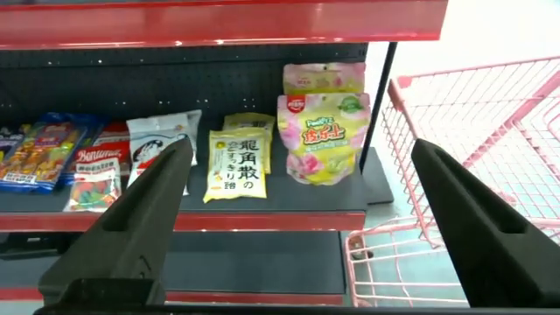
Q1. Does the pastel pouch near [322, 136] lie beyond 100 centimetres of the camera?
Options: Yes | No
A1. No

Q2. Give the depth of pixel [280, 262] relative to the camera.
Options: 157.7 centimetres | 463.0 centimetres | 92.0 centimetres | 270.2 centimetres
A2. 92.0 centimetres

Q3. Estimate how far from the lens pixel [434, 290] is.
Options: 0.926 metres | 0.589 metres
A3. 0.926 metres

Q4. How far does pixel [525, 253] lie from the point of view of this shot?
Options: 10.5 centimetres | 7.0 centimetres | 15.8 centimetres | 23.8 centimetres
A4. 7.0 centimetres

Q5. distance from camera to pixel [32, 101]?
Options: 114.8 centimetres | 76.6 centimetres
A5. 76.6 centimetres

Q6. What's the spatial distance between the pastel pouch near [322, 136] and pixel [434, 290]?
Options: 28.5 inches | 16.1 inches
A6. 28.5 inches

